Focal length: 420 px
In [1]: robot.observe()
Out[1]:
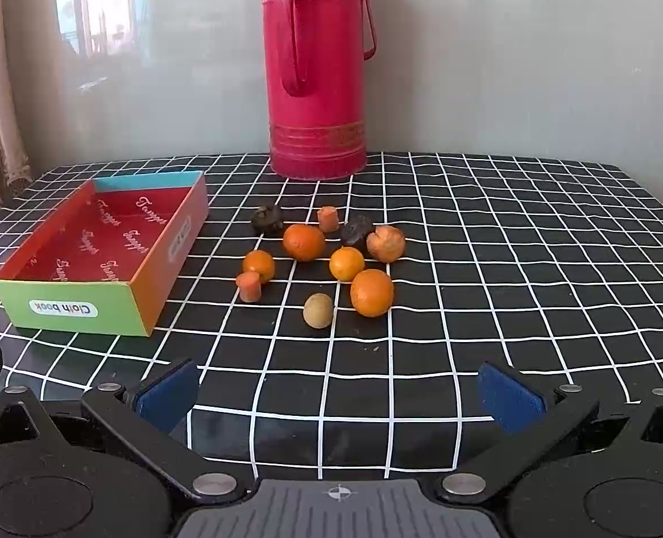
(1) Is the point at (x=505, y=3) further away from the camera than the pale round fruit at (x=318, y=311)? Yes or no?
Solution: yes
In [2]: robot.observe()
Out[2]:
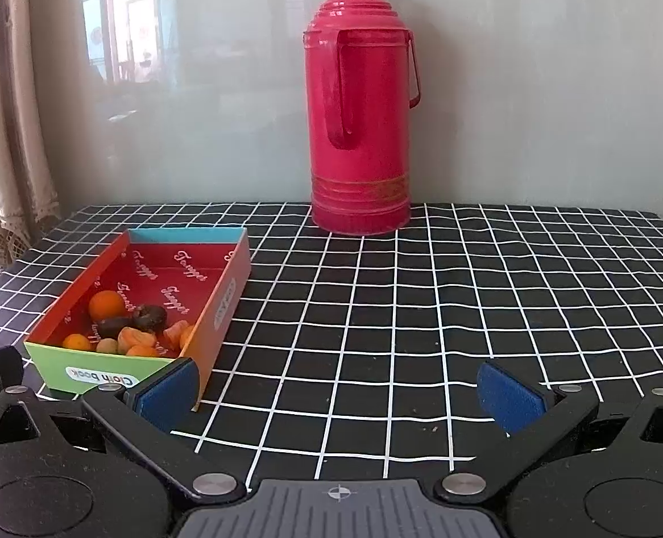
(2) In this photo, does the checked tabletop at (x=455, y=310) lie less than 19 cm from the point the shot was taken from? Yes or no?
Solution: no
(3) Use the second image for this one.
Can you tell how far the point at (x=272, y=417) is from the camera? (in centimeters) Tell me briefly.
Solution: The depth is 31.6 cm.
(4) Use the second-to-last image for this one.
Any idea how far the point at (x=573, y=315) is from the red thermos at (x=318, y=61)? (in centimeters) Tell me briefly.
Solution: 42.7 cm or so.
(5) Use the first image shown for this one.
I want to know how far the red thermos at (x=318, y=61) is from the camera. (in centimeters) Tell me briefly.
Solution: It's about 50.7 cm away.
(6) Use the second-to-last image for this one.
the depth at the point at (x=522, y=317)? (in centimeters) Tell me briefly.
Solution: Looks like 34.2 cm.
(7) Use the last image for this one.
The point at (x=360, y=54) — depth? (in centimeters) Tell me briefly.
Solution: It's 47.0 cm away.
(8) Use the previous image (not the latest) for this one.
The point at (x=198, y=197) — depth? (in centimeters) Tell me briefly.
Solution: 46.9 cm, roughly.
